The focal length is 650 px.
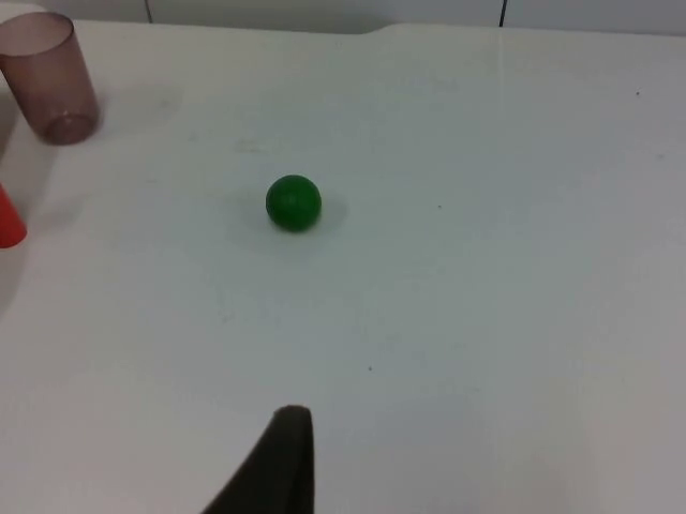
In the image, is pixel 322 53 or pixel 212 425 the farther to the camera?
pixel 322 53

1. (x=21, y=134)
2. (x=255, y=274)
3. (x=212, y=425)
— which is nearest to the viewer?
(x=212, y=425)

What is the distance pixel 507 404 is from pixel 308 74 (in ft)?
1.361

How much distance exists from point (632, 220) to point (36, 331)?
18.44 inches

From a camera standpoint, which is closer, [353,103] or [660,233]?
[660,233]

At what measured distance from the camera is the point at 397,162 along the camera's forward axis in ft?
1.935

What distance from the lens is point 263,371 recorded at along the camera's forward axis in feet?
1.471

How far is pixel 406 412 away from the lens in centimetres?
42.5

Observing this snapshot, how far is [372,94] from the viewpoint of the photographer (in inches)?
25.90

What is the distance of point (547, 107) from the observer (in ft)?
2.095

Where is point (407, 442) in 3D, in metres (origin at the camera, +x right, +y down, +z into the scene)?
(0.042, 0.106, 0.412)

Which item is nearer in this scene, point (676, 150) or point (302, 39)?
point (676, 150)

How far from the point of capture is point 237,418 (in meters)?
0.425

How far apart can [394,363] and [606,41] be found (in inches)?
18.94

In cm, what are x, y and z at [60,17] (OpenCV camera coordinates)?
(-24.2, -22.3, 56.8)

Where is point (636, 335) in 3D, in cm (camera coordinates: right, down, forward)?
(20.6, 4.2, 46.2)

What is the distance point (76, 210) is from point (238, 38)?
0.295 meters

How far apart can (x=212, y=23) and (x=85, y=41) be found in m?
0.144

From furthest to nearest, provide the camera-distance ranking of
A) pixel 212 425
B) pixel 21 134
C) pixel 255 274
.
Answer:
pixel 21 134 → pixel 255 274 → pixel 212 425

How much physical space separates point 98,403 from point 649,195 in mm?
463

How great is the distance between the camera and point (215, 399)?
0.434m

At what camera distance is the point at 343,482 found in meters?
0.396

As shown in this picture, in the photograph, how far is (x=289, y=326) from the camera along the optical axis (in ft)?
1.551
